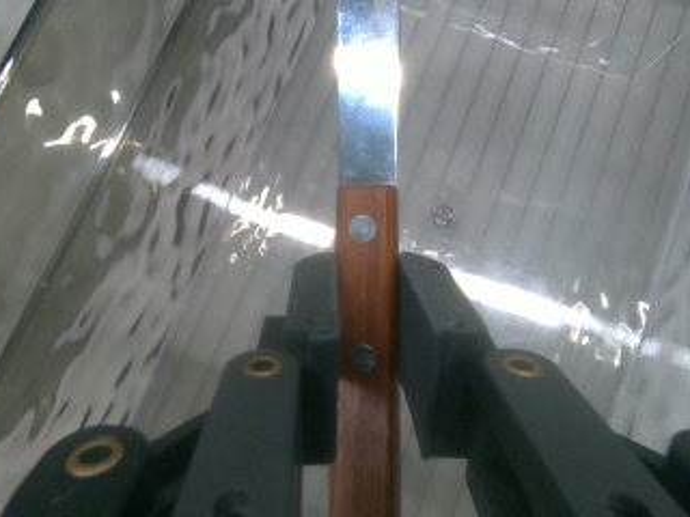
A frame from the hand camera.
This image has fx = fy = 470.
Depth reading at the wooden-handled knife at [365, 268]?
A: 14.1 centimeters
B: 37.1 centimeters
C: 22.9 centimeters
D: 8.7 centimeters

D

What depth would a depth sensor at the camera report for pixel [354, 304]?
A: 8.7 centimeters
B: 4.0 centimeters

A

Tell me the distance between the wooden-handled knife at [365, 268] and pixel [594, 487].
A: 5.0 centimeters
B: 1.5 centimeters
C: 0.8 centimeters
D: 2.7 centimeters

A

Which is at less depth: pixel [365, 414] or pixel [630, 52]?
A: pixel [365, 414]
B: pixel [630, 52]

A

Pixel [384, 201] vs pixel [658, 225]: is the first one nearer the camera?
A: Yes
B: No

A

